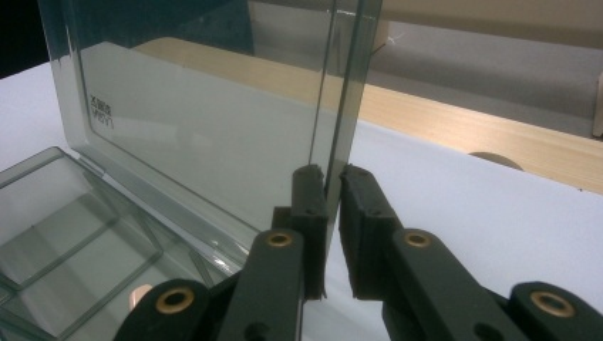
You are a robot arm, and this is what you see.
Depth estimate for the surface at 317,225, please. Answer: Approximately 75 millimeters
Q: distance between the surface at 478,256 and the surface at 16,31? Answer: Approximately 912 millimeters
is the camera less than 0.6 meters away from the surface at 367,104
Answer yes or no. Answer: Yes
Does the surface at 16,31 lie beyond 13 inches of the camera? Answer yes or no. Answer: Yes
